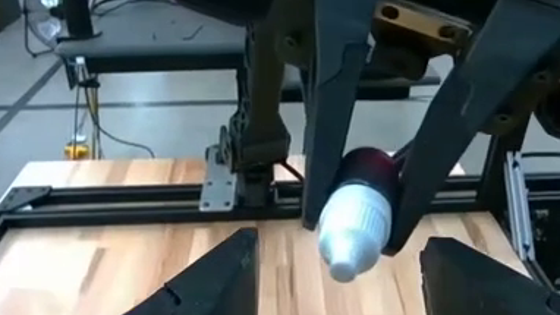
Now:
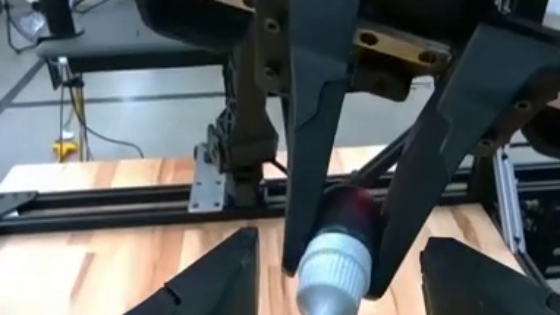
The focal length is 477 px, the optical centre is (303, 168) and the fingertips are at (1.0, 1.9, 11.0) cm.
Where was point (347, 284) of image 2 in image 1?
[369, 229]
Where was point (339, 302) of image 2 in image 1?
[361, 246]
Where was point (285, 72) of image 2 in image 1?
[307, 38]
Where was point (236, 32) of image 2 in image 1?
[259, 12]
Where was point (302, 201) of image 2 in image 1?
[323, 158]
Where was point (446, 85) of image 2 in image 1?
[467, 55]
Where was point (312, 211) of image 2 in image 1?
[333, 170]
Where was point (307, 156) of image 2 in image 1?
[330, 109]
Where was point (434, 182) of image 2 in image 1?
[453, 146]
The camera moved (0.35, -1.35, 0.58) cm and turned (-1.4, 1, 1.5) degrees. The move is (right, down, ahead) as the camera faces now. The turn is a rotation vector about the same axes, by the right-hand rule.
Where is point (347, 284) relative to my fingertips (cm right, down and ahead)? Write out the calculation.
Match in image 1: (369, 229)
Lens distortion: small
Without the rotation = (369, 229) rotated by (1.4, -1, -1.5) degrees = (362, 215)
Shift in y = 215 - 284 = -69 px
Pixels from centre = 215 - 168 = 47 px
Depth = (focal length × move down - pixels from centre × move ahead) / shift = (477 × (-1.35) - 47 × 0.58) / (-69) = (-643.95 - 27.26) / (-69) = -671.21 / (-69) = 9.7 cm
Right of the camera = (x - centre x) × depth / focal length = (347 - 303) × 9.7 / 477 = 0.9 cm
Down from the camera = (y - centre y) × depth / focal length = (284 - 168) × 9.7 / 477 = 2.4 cm
From the fingertips = (right, down, depth) - fingertips = (0.9, 2.4, 9.7) - (1.0, 1.9, 11.0) = (-0.1, 0.5, -1.3) cm
Between the fingers? yes
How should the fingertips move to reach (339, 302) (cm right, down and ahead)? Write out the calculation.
Match in image 1: (361, 246)
Lens distortion: small
Without the rotation = (361, 246) rotated by (1.4, -1, -1.5) degrees = (354, 233)
Shift in y = 233 - 302 = -69 px
Pixels from centre = 233 - 168 = 65 px
Depth = (focal length × move down - pixels from centre × move ahead) / shift = (477 × (-1.35) - 65 × 0.58) / (-69) = (-643.95 - 37.7) / (-69) = -681.65 / (-69) = 9.9 cm
Right of the camera = (x - centre x) × depth / focal length = (339 - 303) × 9.9 / 477 = 0.7 cm
Down from the camera = (y - centre y) × depth / focal length = (302 - 168) × 9.9 / 477 = 2.8 cm
From the fingertips = (right, down, depth) - fingertips = (0.7, 2.8, 9.9) - (1.0, 1.9, 11.0) = (-0.3, 0.9, -1.1) cm
Between the fingers? yes
